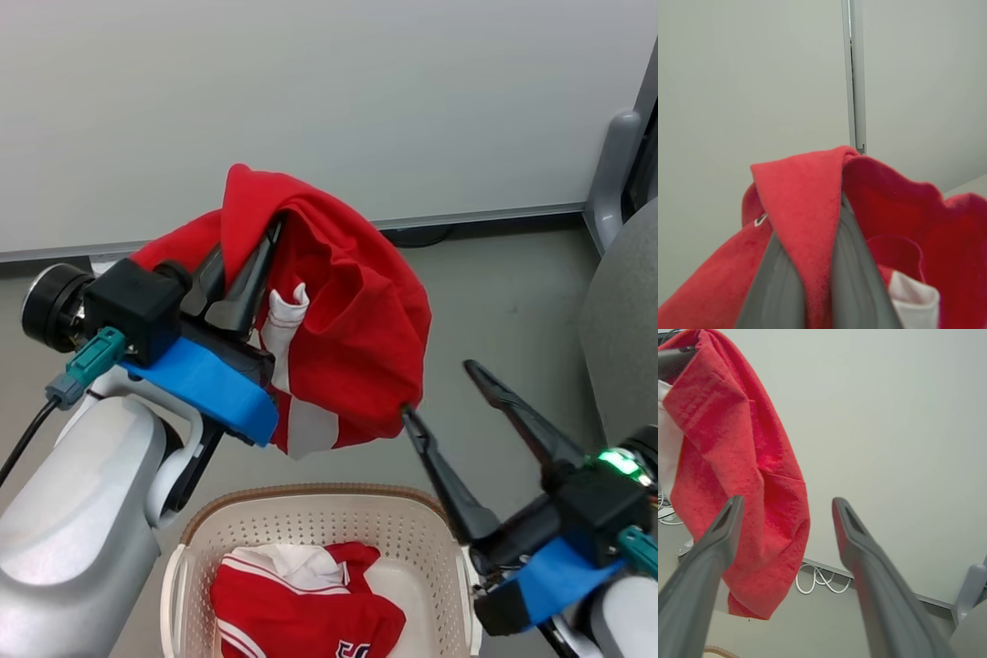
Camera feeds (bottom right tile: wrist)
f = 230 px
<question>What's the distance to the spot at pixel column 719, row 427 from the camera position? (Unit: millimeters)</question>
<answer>Close to 133 mm.</answer>
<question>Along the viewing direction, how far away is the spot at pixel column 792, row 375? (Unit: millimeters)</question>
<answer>I'd say 658 mm.</answer>
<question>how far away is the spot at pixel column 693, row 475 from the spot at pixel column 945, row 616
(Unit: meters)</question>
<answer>It comes to 0.912 m.</answer>
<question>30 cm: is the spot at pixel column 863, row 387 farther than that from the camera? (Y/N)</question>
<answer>Y.</answer>
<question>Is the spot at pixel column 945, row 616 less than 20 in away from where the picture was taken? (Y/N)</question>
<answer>N.</answer>
